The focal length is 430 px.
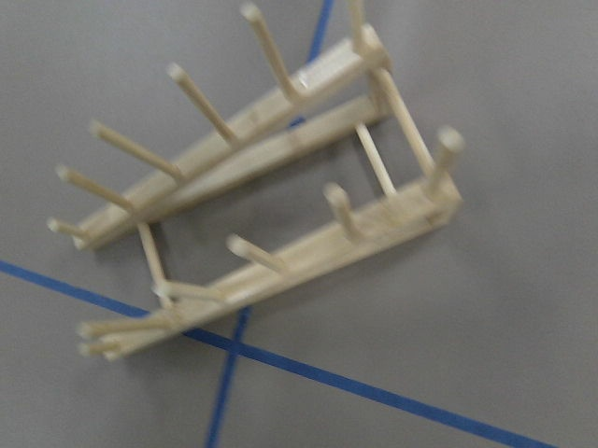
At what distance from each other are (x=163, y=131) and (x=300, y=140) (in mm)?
141

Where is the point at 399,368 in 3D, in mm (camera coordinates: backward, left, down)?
(-333, -77, 109)

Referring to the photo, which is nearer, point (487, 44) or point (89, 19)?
point (487, 44)

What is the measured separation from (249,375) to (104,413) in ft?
0.472

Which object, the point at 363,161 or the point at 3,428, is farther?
the point at 3,428

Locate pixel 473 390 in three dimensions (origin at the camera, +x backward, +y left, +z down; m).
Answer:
(-0.318, -0.127, 0.120)

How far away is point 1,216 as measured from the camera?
43.4cm

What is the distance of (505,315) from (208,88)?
1.067ft

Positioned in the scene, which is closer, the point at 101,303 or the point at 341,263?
the point at 341,263

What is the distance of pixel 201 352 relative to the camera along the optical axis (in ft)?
1.240

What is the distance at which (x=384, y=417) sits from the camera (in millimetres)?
331

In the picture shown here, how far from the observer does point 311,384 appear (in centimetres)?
34.9

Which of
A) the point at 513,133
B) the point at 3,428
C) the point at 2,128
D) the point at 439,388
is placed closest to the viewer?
the point at 439,388

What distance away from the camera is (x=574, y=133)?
339 mm

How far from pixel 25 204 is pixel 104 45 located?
0.181 meters

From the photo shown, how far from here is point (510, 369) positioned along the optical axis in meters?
0.315

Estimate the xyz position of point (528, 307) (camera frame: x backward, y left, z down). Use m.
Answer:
(-0.321, -0.169, 0.060)

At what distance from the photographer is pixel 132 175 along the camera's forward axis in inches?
16.38

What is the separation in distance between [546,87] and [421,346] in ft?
0.756

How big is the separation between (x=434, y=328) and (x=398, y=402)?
63 mm

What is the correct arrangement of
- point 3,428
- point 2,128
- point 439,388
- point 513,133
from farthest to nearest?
point 2,128, point 3,428, point 513,133, point 439,388

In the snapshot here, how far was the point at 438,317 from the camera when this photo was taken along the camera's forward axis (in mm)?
333

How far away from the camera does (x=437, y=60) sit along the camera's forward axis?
372mm
